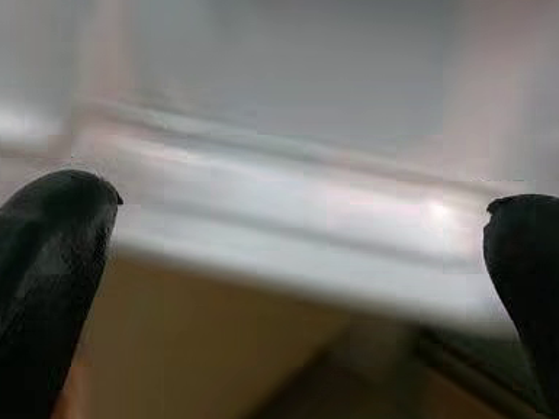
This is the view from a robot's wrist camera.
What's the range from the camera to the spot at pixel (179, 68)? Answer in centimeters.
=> 24.3
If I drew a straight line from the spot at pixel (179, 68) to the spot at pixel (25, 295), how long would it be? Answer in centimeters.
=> 18.9
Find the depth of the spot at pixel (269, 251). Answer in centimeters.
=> 23.1
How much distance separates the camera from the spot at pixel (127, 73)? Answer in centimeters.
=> 24.7
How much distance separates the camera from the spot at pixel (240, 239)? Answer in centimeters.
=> 23.2
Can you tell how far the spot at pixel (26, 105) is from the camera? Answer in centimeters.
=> 25.9
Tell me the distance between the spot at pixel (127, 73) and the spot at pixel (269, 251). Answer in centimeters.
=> 9.8
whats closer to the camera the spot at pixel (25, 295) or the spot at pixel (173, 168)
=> spot at pixel (25, 295)
